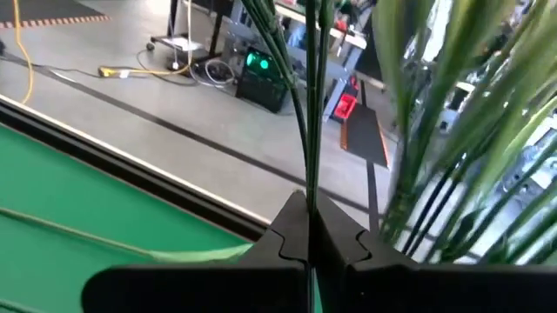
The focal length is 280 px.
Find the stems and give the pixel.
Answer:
[312,113]

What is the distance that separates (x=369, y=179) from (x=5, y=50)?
282.8cm

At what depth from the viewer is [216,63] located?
2.78m

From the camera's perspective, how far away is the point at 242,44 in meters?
2.66

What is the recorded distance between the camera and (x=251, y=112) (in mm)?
2482

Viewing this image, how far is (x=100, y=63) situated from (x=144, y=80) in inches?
14.99

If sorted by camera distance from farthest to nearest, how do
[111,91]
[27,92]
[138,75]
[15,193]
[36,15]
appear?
[36,15]
[138,75]
[111,91]
[27,92]
[15,193]

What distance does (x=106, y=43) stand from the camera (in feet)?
8.63

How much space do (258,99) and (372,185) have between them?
1289mm

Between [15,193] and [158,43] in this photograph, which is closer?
[15,193]

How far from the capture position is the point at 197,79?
2.65m

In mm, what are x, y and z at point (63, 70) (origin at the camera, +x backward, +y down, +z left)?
(-2031, -645, 1600)

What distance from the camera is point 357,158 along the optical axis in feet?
8.07

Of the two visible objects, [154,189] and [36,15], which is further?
[36,15]

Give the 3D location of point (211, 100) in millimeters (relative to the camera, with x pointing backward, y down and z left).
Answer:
(-2411, -503, 611)

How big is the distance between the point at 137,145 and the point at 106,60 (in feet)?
4.01

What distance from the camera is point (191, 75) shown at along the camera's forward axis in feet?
8.66

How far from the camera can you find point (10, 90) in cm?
167.7
